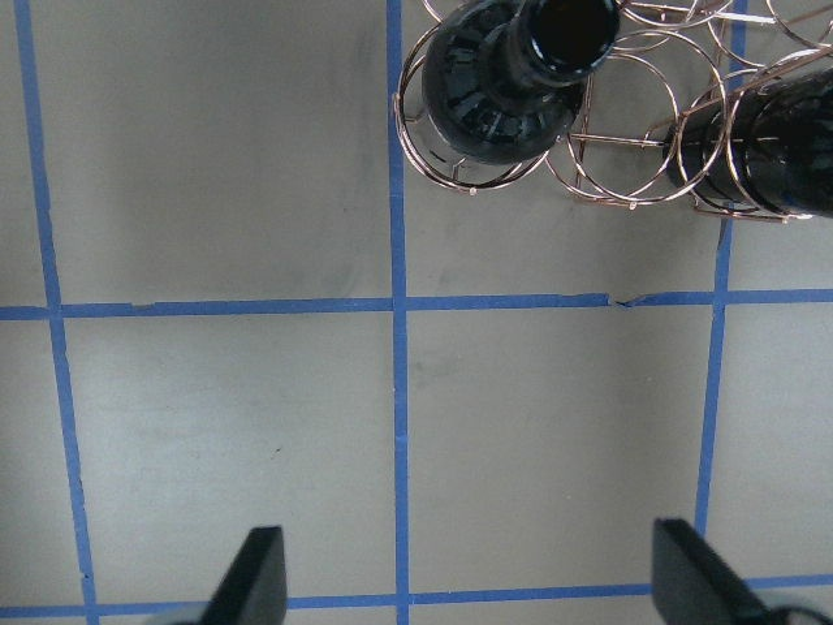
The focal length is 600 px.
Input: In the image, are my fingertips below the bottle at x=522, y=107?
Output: Yes.
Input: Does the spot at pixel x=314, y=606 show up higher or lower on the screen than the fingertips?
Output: The spot at pixel x=314, y=606 is lower in the 2D image.
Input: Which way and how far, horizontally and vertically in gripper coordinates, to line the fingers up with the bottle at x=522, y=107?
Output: It's 2.9 centimeters right and 13.2 centimeters up.
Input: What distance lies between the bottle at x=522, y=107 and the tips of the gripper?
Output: Something like 16.3 centimeters.
